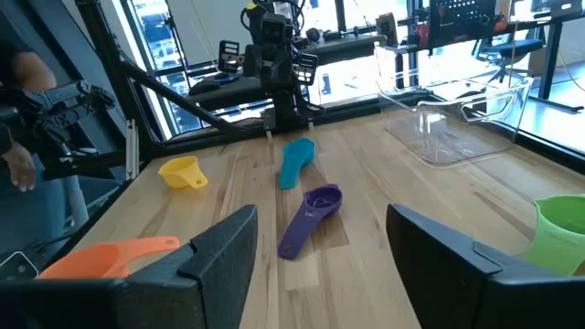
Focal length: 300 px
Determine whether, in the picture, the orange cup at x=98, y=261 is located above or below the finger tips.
Below
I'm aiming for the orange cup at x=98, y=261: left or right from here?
Left
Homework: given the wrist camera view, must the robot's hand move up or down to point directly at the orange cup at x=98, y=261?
Down
